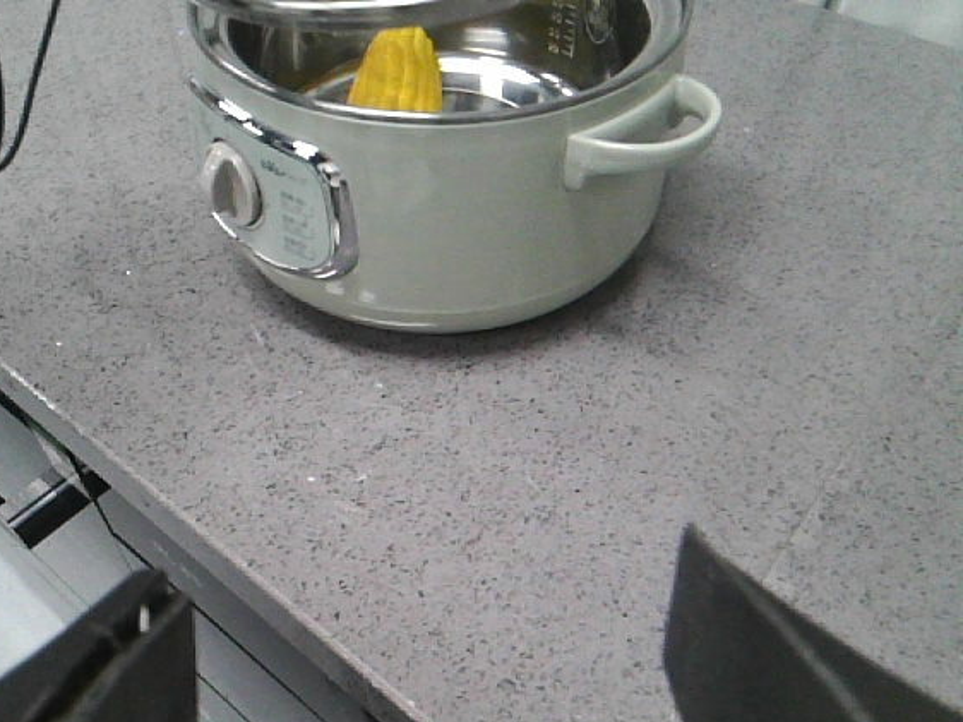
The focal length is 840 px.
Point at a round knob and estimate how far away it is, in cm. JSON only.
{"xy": [230, 184], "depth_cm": 37.9}
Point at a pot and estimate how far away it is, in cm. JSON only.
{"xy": [477, 215], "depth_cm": 35.8}
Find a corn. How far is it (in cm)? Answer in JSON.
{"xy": [398, 78], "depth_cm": 42.9}
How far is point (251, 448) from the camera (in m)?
0.39
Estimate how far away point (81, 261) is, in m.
0.48
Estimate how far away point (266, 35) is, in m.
0.46
